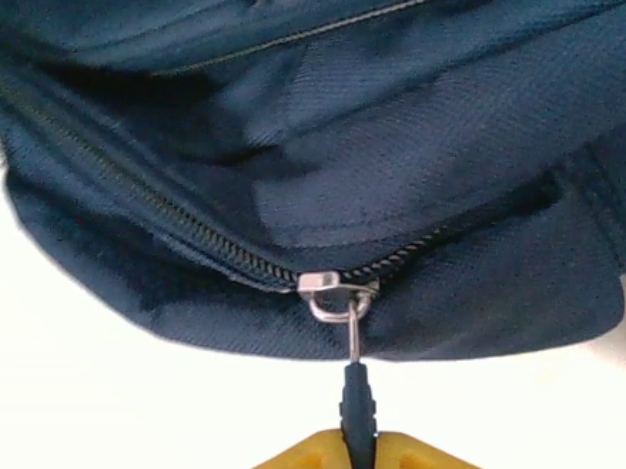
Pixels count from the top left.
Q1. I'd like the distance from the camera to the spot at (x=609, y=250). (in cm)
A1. 10.8cm

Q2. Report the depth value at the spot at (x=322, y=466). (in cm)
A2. 7.8cm

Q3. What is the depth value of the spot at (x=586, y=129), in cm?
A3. 9.7cm

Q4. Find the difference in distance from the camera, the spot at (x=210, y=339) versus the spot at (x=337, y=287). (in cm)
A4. 2.4cm

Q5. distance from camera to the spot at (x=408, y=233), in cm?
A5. 11.1cm

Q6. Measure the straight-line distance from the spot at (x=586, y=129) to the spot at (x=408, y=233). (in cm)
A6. 3.8cm

